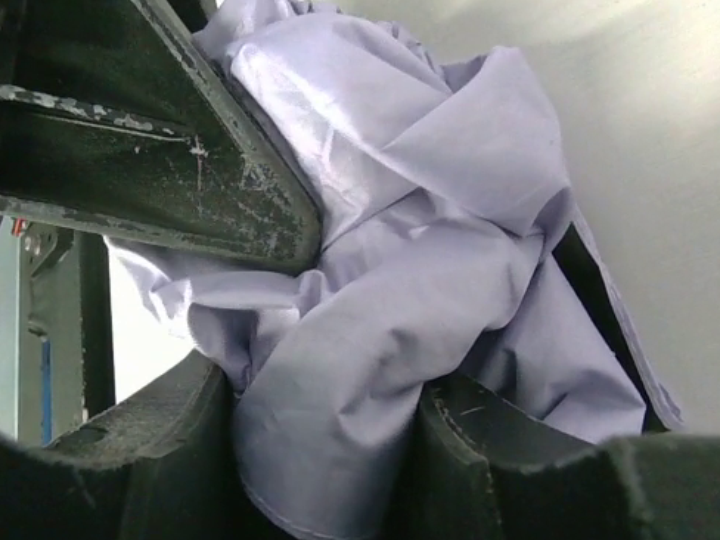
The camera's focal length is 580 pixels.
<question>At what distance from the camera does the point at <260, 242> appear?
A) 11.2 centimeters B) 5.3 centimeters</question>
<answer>A)</answer>
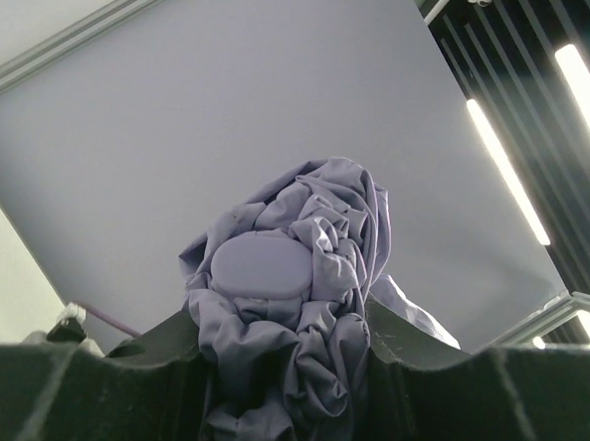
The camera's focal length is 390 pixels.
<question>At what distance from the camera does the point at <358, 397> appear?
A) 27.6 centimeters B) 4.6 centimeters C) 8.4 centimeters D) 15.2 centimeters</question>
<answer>C)</answer>
